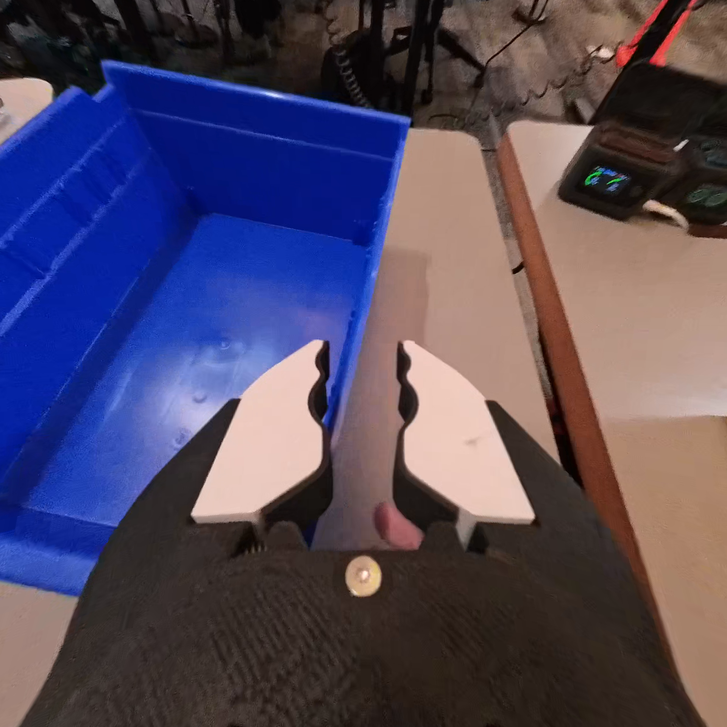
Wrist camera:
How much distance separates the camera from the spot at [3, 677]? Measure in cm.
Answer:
~15.1 centimetres.
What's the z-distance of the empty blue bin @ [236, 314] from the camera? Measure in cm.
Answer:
~24.6 centimetres.
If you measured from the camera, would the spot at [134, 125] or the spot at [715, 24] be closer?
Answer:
The spot at [134, 125].
